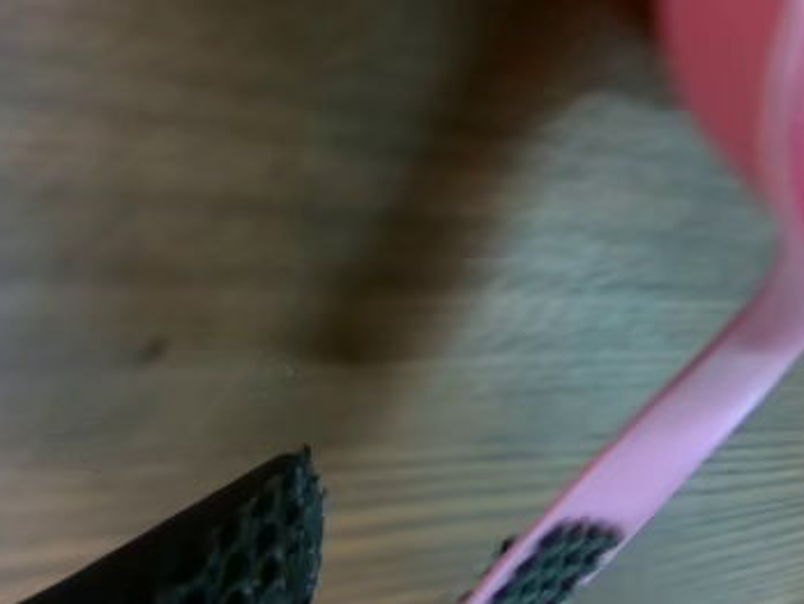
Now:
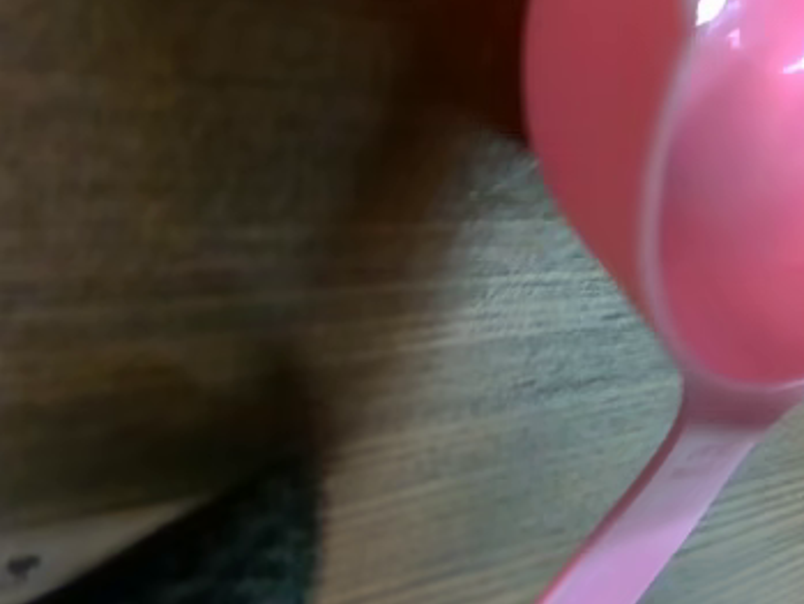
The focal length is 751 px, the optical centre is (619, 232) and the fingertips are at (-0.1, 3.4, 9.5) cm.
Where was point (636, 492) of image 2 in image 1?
[700, 362]
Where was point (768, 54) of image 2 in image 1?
out of view
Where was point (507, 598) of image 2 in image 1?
[546, 493]
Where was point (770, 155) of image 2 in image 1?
out of view
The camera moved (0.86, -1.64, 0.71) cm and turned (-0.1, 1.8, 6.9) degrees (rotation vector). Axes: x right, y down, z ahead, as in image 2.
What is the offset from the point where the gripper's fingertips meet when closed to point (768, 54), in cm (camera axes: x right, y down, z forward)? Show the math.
Same point in image 1: out of view, so can't triangulate
Depth ≈ 9.9 cm
Right of the camera = (x - centre x) * depth / focal length = (768 - 619) * 9.9 / 751 = 2.0 cm
Down from the camera = (y - centre y) * depth / focal length = (54 - 232) * 9.9 / 751 = -2.3 cm
Offset = (right, down, depth) - fingertips = (2.0, -2.3, 9.9) - (-0.1, 3.4, 9.5) = (2.1, -5.7, 0.4) cm
Between the fingers? no
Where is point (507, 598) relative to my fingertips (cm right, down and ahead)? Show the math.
Same point in image 1: (546, 493)
Lens distortion: small
Without the rotation = (546, 493) rotated by (0.1, -1.8, -6.9) degrees = (554, 501)
Disparity in y = 501 - 598 = -97 px
Pixels from centre = 501 - 232 = 269 px
Depth = (focal length * move down - pixels from centre * move ahead) / disparity = (751 * (-1.64) - 269 * 0.71) / (-97) = (-1231.64 - 190.99) / (-97) = -1422.63 / (-97) = 14.7 cm
Right of the camera = (x - centre x) * depth / focal length = (507 - 619) * 14.7 / 751 = -2.2 cm
Down from the camera = (y - centre y) * depth / focal length = (598 - 232) * 14.7 / 751 = 7.2 cm
Offset = (right, down, depth) - fingertips = (-2.2, 7.2, 14.7) - (-0.1, 3.4, 9.5) = (-2.1, 3.8, 5.2) cm
Between the fingers? no
